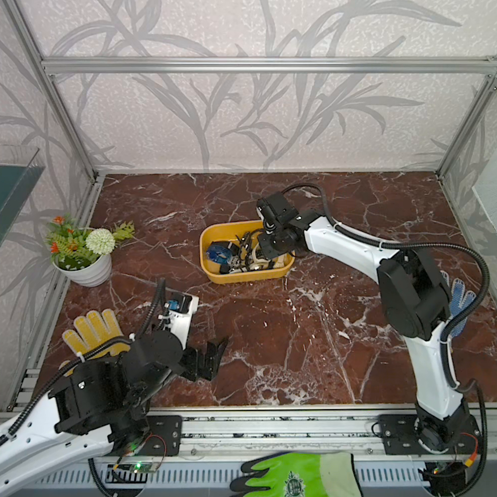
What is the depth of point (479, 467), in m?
0.708
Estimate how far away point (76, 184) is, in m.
1.204
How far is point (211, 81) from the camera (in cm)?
102.2
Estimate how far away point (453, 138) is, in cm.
116.4
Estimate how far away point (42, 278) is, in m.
1.006
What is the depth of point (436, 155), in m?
1.225
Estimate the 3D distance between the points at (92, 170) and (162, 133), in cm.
29.1
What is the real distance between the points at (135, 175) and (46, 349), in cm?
58.2
